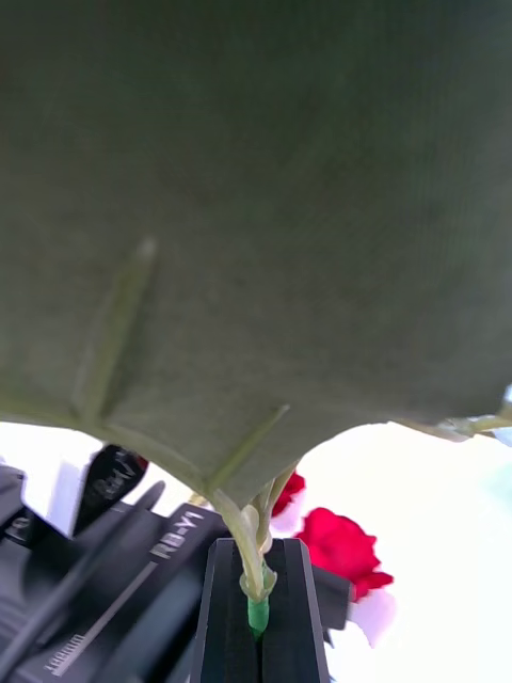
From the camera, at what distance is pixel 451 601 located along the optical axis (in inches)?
12.32

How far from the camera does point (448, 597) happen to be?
0.316m

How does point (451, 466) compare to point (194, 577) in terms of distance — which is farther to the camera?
point (451, 466)

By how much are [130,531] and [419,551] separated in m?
0.273

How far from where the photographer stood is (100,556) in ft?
0.544

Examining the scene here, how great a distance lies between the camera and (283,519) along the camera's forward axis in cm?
42.7

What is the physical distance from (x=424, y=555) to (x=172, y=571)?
26.7cm

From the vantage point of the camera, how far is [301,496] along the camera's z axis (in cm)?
43.6

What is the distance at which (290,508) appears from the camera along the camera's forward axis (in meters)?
0.432

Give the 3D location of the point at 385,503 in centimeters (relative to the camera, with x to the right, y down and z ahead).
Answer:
(12.6, 15.0, 39.0)

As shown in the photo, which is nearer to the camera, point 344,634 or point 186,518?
point 186,518

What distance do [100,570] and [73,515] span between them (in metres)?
0.038

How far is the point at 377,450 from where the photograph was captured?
0.433 metres

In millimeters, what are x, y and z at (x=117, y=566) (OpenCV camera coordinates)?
(-52, 87, 163)

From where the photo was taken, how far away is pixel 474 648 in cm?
28.9

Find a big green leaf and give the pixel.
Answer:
(257, 213)

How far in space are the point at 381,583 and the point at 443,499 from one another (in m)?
0.101

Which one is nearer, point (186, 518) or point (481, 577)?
point (186, 518)
